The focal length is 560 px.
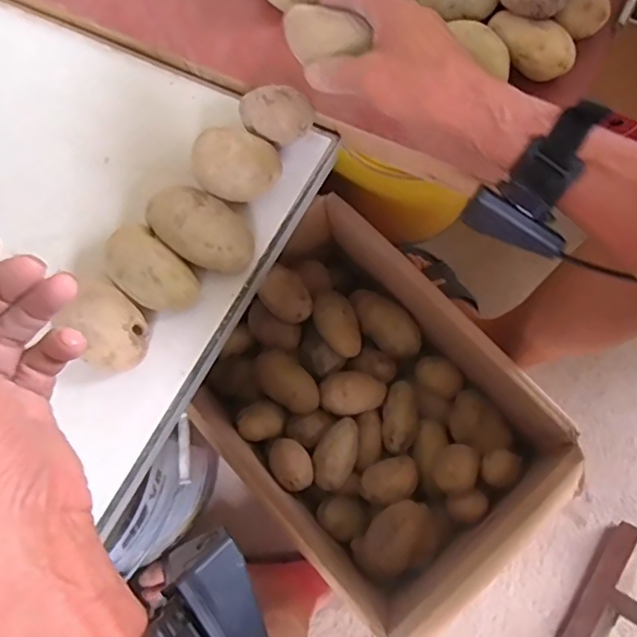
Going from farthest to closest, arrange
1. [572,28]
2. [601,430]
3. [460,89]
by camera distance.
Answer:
1. [601,430]
2. [572,28]
3. [460,89]

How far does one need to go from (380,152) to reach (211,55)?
7.40 inches

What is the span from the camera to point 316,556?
557 mm

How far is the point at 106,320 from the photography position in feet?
1.420

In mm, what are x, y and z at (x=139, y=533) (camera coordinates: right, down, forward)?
(-178, 217, 602)

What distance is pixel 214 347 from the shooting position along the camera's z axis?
468mm

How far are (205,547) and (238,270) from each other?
23.8 cm

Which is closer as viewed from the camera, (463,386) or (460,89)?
(460,89)

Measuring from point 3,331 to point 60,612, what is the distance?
13.7cm

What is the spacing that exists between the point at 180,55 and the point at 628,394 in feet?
2.469

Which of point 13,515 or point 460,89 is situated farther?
point 460,89

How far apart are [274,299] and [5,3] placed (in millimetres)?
400

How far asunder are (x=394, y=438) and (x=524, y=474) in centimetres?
15.6

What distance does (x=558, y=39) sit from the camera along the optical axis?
0.443 metres

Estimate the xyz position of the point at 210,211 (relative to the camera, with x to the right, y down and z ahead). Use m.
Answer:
(-0.083, -0.084, 0.446)

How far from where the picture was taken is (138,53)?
549 millimetres

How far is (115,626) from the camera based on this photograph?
0.783ft

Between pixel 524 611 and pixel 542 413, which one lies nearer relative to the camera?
pixel 542 413

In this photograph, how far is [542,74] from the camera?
45.8cm

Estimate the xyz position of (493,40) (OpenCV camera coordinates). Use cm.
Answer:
(14.8, -23.4, 45.3)

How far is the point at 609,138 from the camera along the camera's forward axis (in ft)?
1.035

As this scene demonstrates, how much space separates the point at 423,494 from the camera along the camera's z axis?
2.236ft

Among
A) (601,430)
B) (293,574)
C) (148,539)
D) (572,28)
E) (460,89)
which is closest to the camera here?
(460,89)
